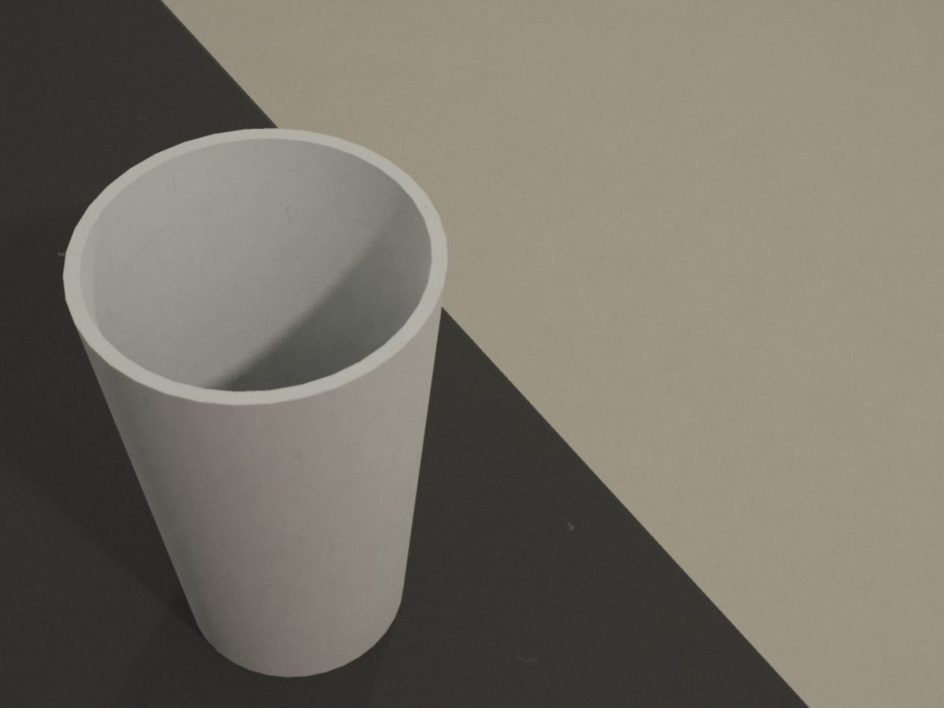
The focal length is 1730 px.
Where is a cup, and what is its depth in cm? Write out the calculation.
Location: (267, 311)
Opposite edges: (130, 458), (437, 332)
Span in the image = √((437 - 130)² + (458 - 332)²) = 332 px
Real span ≈ 6.7 cm
Depth = focal length × real span / span in the image = 1730 × 6.7 / 332 = 34.9 cm
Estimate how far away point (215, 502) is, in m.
0.336
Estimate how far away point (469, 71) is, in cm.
155.2
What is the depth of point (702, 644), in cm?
40.5
